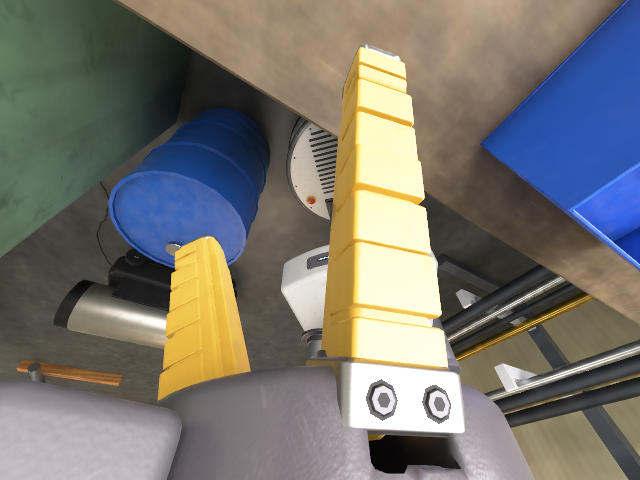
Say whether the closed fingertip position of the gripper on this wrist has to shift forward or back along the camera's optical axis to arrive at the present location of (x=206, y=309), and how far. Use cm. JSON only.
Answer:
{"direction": "back", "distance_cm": 4.0}

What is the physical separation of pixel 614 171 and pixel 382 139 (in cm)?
29.1

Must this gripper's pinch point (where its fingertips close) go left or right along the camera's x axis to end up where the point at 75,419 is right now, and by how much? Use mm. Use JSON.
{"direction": "left", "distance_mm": 25}

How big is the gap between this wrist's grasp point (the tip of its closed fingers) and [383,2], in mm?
277

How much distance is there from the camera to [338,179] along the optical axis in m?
0.069

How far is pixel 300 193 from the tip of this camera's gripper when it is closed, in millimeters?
1022

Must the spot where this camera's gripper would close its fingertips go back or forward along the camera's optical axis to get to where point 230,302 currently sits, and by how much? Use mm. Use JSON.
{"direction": "back", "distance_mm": 32}

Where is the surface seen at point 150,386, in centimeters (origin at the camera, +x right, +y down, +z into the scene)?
(-222.9, 192.6, 329.9)

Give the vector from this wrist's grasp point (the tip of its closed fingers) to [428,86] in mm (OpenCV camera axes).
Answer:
(138, -182, 176)

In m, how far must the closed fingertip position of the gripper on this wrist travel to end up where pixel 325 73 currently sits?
0.252

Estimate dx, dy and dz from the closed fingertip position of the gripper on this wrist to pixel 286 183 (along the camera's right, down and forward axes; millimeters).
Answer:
(-183, -299, 1238)

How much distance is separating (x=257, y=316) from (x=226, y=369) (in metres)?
2.323

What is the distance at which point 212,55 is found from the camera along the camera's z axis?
11.46 inches

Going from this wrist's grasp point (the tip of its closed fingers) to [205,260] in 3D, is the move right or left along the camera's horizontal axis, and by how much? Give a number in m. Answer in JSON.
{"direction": "left", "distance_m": 0.055}

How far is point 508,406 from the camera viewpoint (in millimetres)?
1341

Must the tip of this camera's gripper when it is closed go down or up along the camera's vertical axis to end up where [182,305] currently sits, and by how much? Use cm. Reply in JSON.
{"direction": "down", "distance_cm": 3.9}

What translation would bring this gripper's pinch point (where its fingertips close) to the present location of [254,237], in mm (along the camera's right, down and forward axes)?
(-425, -4, 1491)

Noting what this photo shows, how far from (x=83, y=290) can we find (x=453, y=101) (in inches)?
75.21

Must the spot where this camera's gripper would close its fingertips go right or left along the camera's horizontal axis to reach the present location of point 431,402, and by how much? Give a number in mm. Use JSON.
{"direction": "right", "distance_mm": 18}

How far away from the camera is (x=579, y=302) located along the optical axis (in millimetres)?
1494
